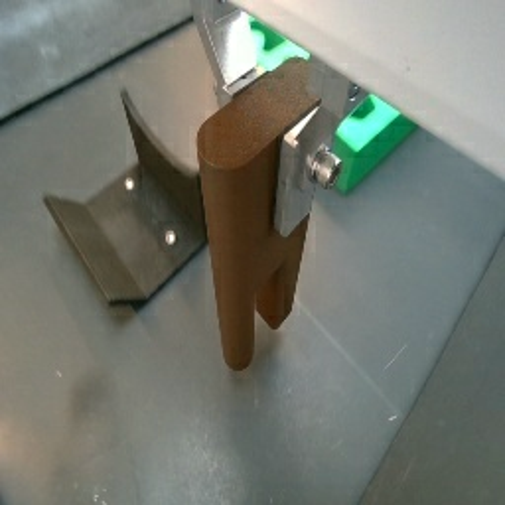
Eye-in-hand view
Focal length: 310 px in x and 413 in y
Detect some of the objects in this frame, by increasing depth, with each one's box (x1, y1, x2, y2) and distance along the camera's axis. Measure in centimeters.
- black metal bracket: [43, 91, 207, 304]; 31.5 cm
- green plastic block: [251, 18, 416, 193]; 31.7 cm

